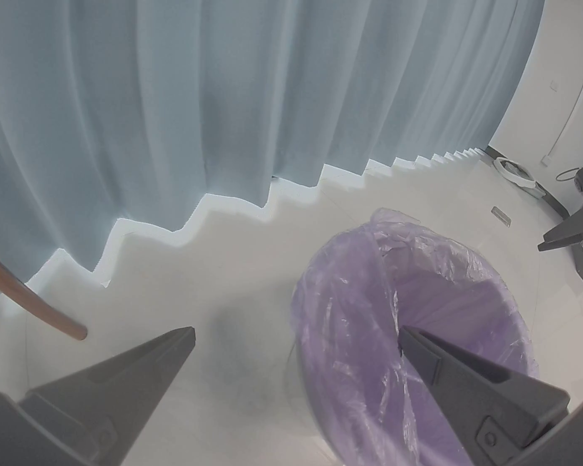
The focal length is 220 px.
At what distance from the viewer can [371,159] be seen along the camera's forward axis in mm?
783

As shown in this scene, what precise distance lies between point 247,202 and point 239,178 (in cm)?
9.3

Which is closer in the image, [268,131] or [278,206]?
[268,131]

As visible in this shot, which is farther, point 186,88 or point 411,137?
point 411,137

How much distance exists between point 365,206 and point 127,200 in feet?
2.01

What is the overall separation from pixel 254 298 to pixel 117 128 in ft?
1.23

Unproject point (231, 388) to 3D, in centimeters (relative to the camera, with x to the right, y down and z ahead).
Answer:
(-8.9, 23.1, 27.6)

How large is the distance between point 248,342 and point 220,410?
11.5 cm

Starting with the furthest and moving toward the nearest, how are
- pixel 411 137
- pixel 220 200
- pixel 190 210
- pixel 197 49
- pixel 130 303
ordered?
pixel 411 137
pixel 220 200
pixel 190 210
pixel 130 303
pixel 197 49

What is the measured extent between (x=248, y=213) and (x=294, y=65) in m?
0.35

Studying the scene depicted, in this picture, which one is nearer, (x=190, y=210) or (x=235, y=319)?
(x=235, y=319)

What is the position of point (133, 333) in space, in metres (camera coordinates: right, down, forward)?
(-0.262, 0.170, 0.295)

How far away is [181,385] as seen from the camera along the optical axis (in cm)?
26.3

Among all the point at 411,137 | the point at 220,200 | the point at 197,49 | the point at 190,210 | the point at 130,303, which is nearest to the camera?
the point at 197,49

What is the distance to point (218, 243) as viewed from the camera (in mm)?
454

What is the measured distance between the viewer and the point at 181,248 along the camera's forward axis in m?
0.43

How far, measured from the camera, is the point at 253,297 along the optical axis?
1.270 feet

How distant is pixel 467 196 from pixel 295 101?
0.92 m

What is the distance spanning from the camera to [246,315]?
1.182 ft

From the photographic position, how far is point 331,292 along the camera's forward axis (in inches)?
5.84

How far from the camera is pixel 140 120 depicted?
261mm

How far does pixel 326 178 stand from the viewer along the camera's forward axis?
2.257ft

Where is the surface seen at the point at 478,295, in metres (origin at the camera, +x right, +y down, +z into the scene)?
(0.193, 0.067, 0.177)
